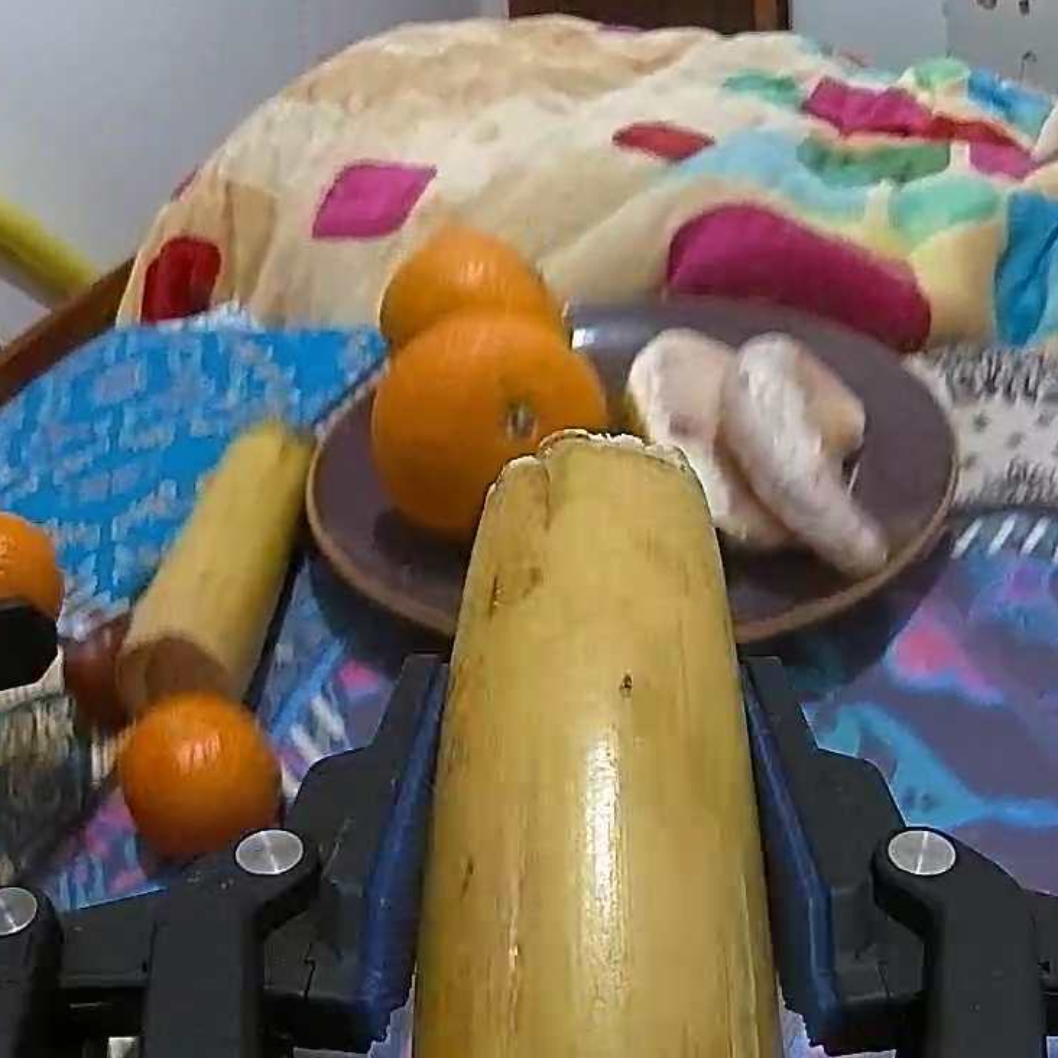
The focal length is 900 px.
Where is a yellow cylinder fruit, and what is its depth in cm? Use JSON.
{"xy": [597, 993], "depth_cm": 6.9}
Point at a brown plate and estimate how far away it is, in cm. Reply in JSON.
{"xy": [902, 479], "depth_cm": 24.2}
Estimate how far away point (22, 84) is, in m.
1.16
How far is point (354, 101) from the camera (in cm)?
74.6
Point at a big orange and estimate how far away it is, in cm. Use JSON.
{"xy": [477, 388], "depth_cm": 22.4}
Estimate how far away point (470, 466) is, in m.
0.22
